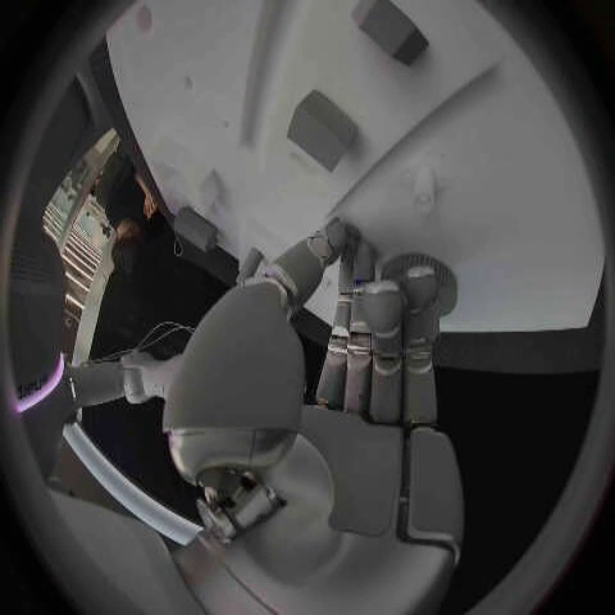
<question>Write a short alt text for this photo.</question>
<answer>A grey robotic hand reaches over a pale tabletop with several grey blocks on it, seen through a fisheye lens.</answer>
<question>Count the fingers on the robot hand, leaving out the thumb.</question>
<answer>There are four fingers besides the thumb.</answer>
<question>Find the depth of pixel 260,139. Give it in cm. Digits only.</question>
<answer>8.1</answer>
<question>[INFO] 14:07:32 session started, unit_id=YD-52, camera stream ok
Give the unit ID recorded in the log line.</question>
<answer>YD-52</answer>
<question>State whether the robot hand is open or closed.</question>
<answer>Partly closed, thumb near the fingertips</answer>
